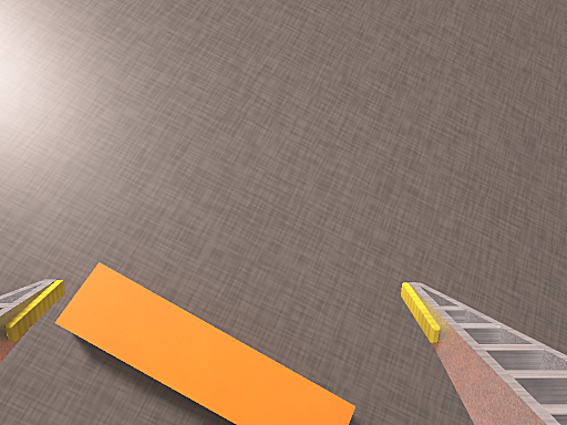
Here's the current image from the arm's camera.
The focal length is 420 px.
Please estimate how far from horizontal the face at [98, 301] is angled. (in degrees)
0
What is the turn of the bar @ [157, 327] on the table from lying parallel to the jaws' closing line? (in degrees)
27
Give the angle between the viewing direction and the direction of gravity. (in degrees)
23
